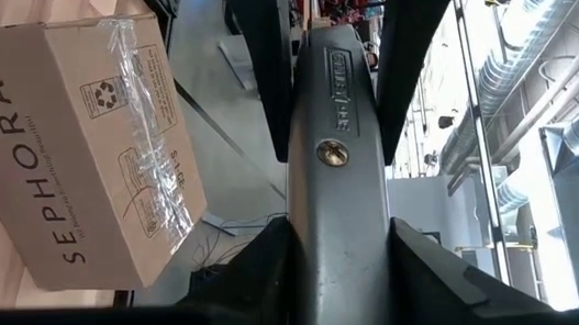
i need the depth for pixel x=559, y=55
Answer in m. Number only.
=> 3.28
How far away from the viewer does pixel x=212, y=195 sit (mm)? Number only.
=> 3004
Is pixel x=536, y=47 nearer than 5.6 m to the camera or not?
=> yes
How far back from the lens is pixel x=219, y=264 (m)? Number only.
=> 2.84
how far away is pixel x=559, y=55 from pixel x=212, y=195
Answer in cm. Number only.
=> 347
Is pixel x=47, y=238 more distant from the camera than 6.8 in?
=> yes
